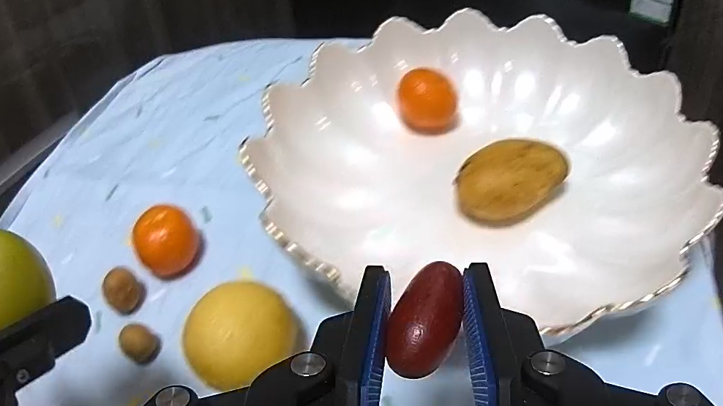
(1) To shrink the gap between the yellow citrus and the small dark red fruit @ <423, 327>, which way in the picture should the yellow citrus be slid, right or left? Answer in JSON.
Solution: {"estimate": "right"}
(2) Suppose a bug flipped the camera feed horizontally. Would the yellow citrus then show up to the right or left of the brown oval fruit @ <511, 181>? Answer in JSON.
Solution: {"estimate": "right"}
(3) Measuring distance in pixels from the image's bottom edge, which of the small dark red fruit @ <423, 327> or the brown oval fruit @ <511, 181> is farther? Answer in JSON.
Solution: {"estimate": "the brown oval fruit"}
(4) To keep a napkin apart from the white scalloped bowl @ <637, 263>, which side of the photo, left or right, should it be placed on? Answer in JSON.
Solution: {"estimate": "left"}
